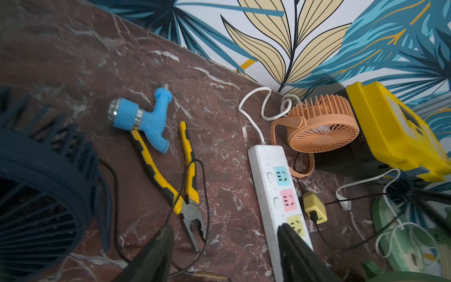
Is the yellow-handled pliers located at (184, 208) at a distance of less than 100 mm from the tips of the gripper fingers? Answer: no
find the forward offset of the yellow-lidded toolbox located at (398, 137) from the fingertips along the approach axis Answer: 19.4 cm.
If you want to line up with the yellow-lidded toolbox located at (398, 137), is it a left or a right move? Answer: Going by the photo, right.
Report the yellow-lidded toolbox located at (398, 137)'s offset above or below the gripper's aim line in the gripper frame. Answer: The gripper should go 3.6 cm down.
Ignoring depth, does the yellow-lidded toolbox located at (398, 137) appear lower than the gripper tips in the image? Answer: No.
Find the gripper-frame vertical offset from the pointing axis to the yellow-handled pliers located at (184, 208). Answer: You'd move 8.5 cm down.
